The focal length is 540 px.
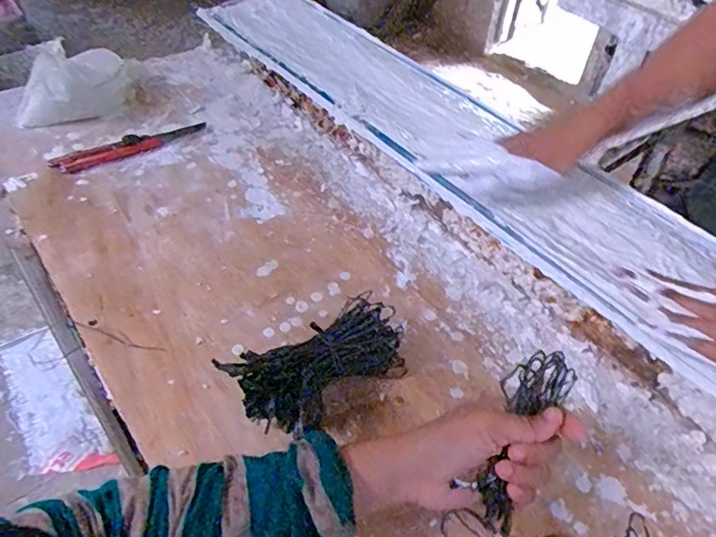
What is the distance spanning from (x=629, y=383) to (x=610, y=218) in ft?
0.59

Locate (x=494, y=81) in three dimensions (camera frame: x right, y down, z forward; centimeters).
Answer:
(69.0, -94.2, 269.5)

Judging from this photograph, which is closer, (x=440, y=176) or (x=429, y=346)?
(x=429, y=346)

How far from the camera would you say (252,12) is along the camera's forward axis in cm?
89.8

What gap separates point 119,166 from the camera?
0.66 meters

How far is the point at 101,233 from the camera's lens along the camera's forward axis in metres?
0.58

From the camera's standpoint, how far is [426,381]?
49.2cm

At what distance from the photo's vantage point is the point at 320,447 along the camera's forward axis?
14.17 inches

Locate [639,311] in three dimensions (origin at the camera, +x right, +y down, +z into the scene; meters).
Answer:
(0.252, 0.039, 0.478)

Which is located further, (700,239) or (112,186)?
(112,186)

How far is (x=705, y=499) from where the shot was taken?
43.4 cm

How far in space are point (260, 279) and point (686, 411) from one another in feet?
1.38

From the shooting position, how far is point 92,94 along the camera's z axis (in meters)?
0.72

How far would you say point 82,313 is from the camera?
51.2 centimetres

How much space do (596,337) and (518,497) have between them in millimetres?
235

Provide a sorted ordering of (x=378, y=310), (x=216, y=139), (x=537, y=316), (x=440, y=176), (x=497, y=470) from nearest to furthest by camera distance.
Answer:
(x=497, y=470)
(x=378, y=310)
(x=537, y=316)
(x=440, y=176)
(x=216, y=139)

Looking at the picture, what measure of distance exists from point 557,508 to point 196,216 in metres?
0.46

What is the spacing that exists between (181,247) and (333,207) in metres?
0.18

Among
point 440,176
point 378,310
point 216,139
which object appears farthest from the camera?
point 216,139

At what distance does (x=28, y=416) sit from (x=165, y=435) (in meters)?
1.06

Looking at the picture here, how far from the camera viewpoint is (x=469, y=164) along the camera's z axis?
0.60m

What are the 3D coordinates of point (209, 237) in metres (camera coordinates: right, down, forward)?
(-0.164, -0.034, 0.592)

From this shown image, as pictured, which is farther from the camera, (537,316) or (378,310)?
(537,316)
